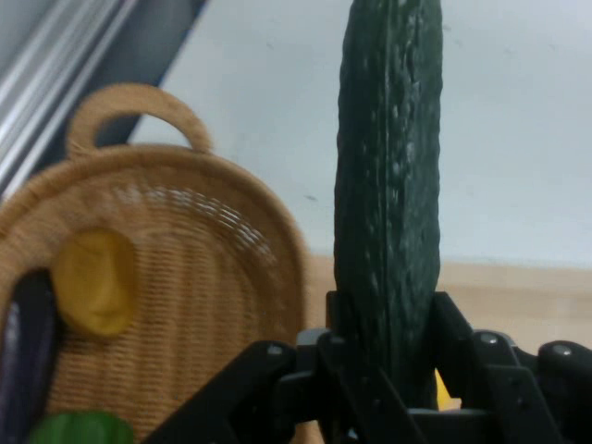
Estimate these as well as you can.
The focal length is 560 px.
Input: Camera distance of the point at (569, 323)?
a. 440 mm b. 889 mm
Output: a. 440 mm
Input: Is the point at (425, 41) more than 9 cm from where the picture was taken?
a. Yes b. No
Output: a. Yes
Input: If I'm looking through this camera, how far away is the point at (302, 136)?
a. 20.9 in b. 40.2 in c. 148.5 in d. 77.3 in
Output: a. 20.9 in
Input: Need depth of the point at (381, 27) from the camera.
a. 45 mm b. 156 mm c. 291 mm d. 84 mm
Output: b. 156 mm
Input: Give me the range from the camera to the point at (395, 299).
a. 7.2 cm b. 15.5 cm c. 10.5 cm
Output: b. 15.5 cm
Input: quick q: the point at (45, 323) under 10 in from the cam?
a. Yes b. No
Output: b. No
